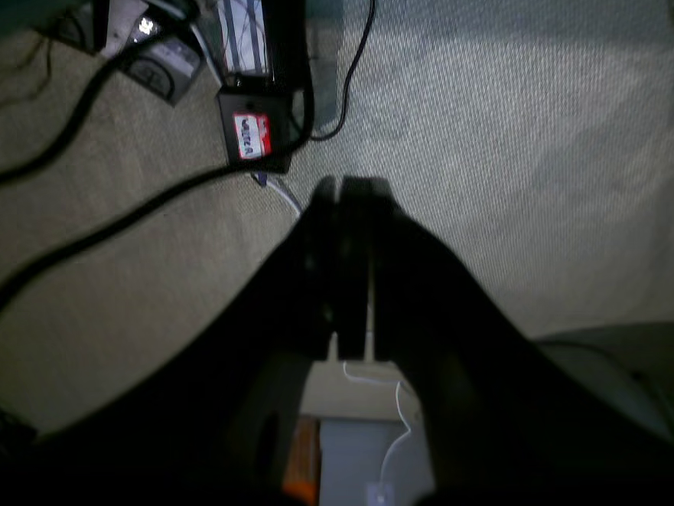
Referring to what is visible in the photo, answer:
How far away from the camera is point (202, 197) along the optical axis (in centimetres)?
76.2

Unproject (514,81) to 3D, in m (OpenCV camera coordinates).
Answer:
(0.255, -0.246, 0.583)

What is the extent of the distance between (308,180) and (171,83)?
0.246m

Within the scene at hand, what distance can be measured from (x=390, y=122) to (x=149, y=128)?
0.380 meters

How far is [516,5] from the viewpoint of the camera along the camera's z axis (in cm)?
51.8

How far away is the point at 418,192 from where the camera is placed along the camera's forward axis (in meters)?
0.717

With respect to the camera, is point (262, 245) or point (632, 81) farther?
point (262, 245)

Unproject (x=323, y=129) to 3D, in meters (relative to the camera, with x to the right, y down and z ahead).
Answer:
(-0.020, -0.191, 0.649)

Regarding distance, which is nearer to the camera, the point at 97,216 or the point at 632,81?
the point at 632,81

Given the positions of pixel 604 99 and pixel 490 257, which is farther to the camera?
pixel 490 257

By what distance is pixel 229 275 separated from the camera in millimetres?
894

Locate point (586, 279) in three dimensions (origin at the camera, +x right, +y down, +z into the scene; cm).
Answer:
(51.4, 5.4, 83.4)

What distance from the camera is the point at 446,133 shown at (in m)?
0.642

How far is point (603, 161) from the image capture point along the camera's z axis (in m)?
0.657

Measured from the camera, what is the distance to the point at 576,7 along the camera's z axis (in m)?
0.513

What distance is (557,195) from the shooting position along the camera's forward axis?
70.6cm

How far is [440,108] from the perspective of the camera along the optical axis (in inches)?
24.24

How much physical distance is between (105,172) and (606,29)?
0.800 metres

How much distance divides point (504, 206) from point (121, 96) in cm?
64.4

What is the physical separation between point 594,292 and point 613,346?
22.7 centimetres

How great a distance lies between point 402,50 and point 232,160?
282 millimetres
